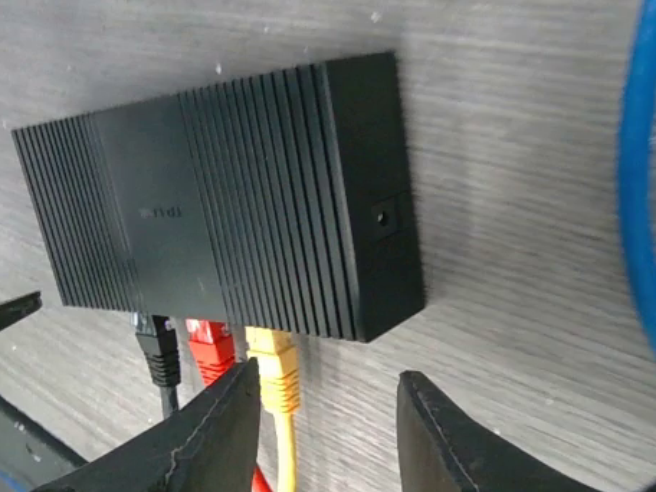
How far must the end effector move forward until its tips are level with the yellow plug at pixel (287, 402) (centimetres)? 1.9 centimetres.
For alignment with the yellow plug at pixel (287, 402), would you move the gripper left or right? Left.
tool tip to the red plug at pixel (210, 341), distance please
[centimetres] 6.9 centimetres.
